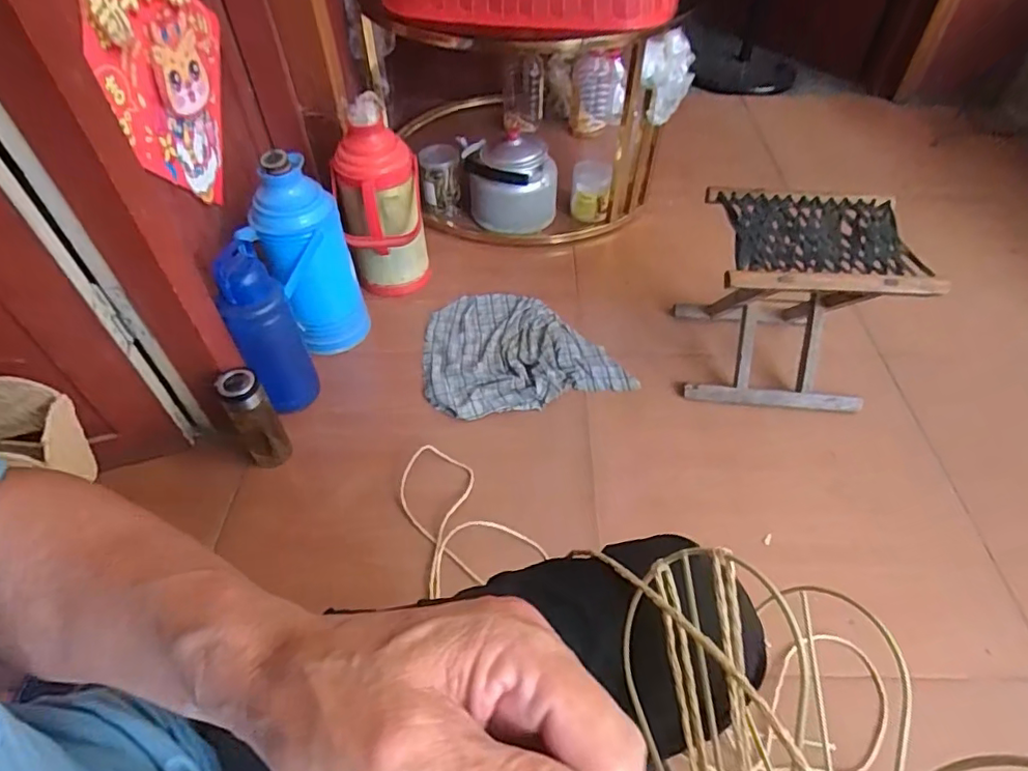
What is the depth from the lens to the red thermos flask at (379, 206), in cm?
113.3
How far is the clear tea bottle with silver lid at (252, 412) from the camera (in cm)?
92.3
